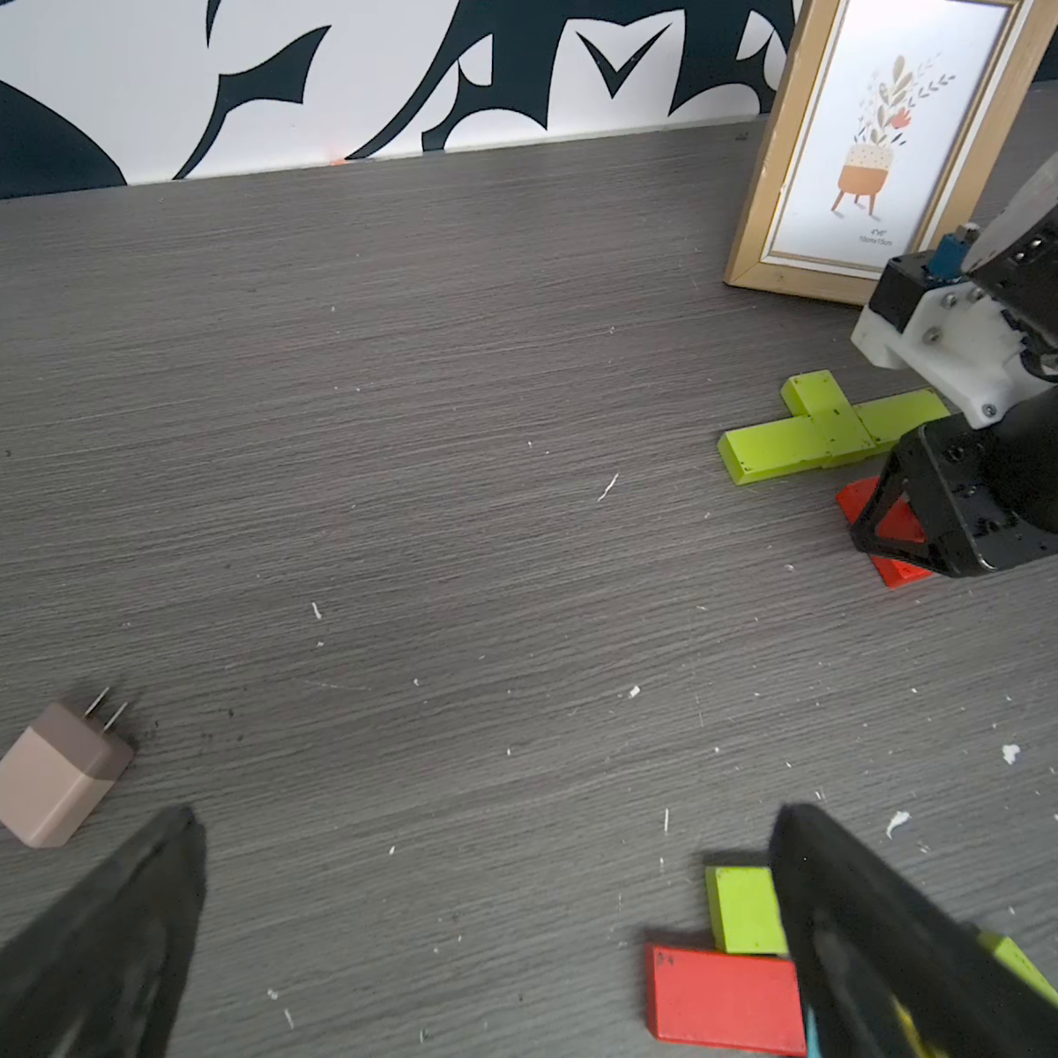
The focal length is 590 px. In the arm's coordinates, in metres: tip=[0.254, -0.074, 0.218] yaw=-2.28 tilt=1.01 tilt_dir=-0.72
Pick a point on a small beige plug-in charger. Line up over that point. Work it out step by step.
Small beige plug-in charger: pixel (59, 769)
Going straight down, the gripper lands at: (468, 876)
Offset right in the image ≈ -0.186 m
Offset up in the image ≈ 0.040 m
Image right, in the arm's axes = (cos(yaw), sin(yaw)) = (cos(-2.28), sin(-2.28)) = (-0.651, -0.759)
Image up, in the arm's axes = (-sin(yaw), cos(yaw)) = (0.759, -0.651)
Move = offset right × image right + offset up × image up = -0.186 × (-0.651, -0.759) + 0.040 × (0.759, -0.651) = (0.151, 0.115) m
New position = tip + move = (0.254, -0.074) + (0.151, 0.115) = (0.405, 0.041) m
Distance to move = √(0.151² + 0.115²) = 0.190 m
Lined up to begin with (within 0.02 m)? 0.190 ≥ 0.02, so no
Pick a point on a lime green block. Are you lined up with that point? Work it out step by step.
Lime green block: pixel (747, 927)
Going straight down, the gripper lands at: (468, 876)
Offset right in the image ≈ 0.119 m
Offset up in the image ≈ -0.018 m
Image right, in the arm's axes = (cos(yaw), sin(yaw)) = (cos(-2.28), sin(-2.28)) = (-0.651, -0.759)
Image up, in the arm's axes = (-sin(yaw), cos(yaw)) = (0.759, -0.651)
Move = offset right × image right + offset up × image up = 0.119 × (-0.651, -0.759) + (-0.018) × (0.759, -0.651) = (-0.091, -0.079) m
New position = tip + move = (0.254, -0.074) + (-0.091, -0.079) = (0.163, -0.153) m
Distance to move = √((-0.091)² + (-0.079)²) = 0.121 m
Lined up (within 0.02 m)? 0.121 ≥ 0.02, so no
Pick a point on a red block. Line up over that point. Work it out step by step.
Red block: pixel (723, 1001)
Going straight down, the gripper lands at: (468, 876)
Offset right in the image ≈ 0.105 m
Offset up in the image ≈ -0.042 m
Image right, in the arm's axes = (cos(yaw), sin(yaw)) = (cos(-2.28), sin(-2.28)) = (-0.651, -0.759)
Image up, in the arm's axes = (-sin(yaw), cos(yaw)) = (0.759, -0.651)
Move = offset right × image right + offset up × image up = 0.105 × (-0.651, -0.759) + (-0.042) × (0.759, -0.651) = (-0.100, -0.052) m
New position = tip + move = (0.254, -0.074) + (-0.100, -0.052) = (0.154, -0.126) m
Distance to move = √((-0.100)² + (-0.052)²) = 0.113 m
Lined up to begin with (within 0.02 m)? 0.113 ≥ 0.02, so no
